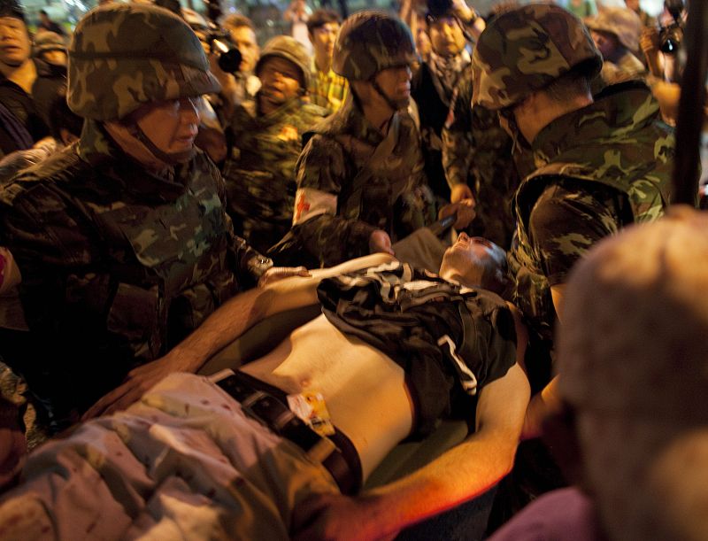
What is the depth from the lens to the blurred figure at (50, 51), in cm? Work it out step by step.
Edge pixels: (50, 31), (50, 64)
Physical span parallel to the image plane ≈ 24.8 cm
Apparent span = 64 − 31 = 33 px
Focal length ≈ 540 px
Depth = focal length × physical span ÷ apparent span = 540 × 24.8 ÷ 33 = 405.8 cm
